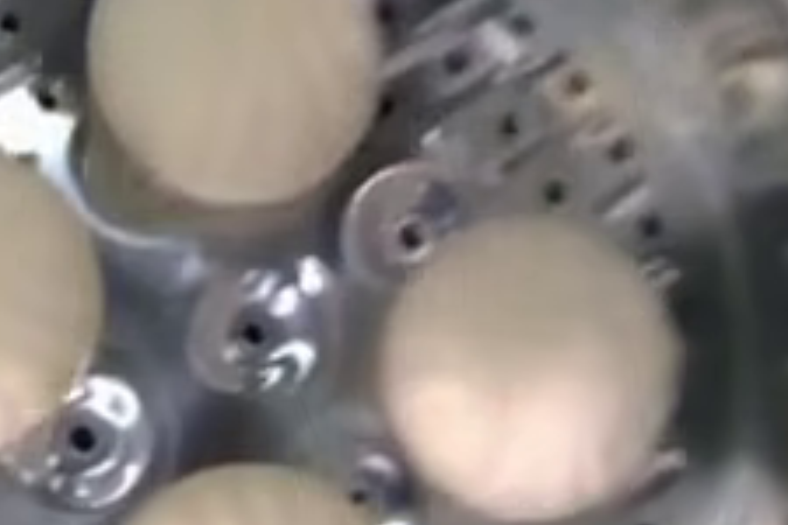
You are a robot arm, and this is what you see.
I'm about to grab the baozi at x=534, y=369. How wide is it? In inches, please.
I'd say 2.9 inches.
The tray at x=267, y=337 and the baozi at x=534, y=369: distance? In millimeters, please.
~72 millimeters
